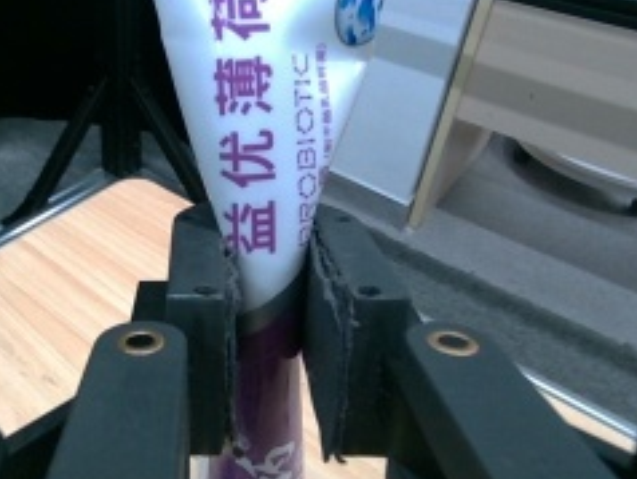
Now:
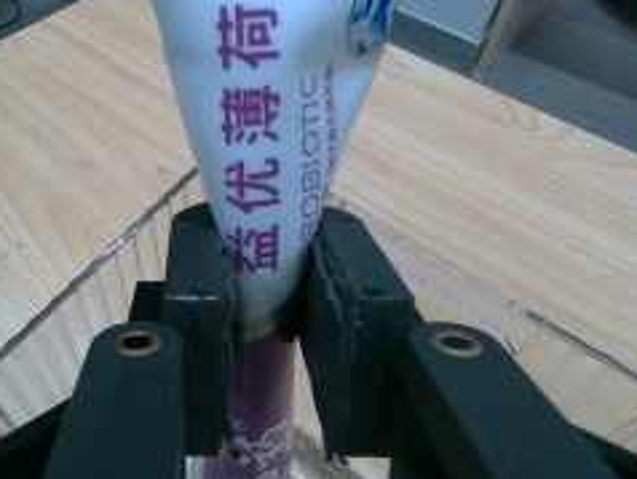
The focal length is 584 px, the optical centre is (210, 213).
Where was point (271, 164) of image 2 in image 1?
moved
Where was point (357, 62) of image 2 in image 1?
moved
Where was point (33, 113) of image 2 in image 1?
[7, 329]
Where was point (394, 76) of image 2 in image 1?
hidden
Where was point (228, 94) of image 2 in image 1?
moved
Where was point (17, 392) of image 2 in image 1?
out of view
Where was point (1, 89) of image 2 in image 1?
out of view
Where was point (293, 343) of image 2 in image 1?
on the gripper
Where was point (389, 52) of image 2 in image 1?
hidden
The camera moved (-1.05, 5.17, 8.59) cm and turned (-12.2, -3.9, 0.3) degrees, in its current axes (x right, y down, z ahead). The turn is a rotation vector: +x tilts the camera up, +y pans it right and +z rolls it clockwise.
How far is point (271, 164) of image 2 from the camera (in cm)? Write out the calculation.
Same point in image 1: it moved, so can't triangulate
Depth by eye ≈ 8.0 cm
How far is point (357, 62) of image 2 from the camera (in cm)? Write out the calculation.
Same point in image 1: it moved, so can't triangulate
Depth by eye ≈ 7.6 cm
